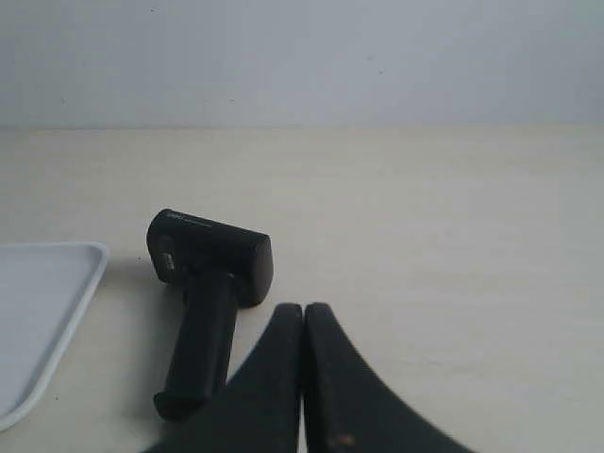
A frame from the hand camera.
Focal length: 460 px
<question>Pretend the robot grabs the tray near 49,280 and brings it to the black barcode scanner near 221,263. Does the gripper carry it left or right in the frame?</question>
<answer>right</answer>
<question>If the gripper travels 21cm the way it's pointing, do its fingertips pass the point level with the tray near 49,280? (yes/no)</question>
<answer>no</answer>
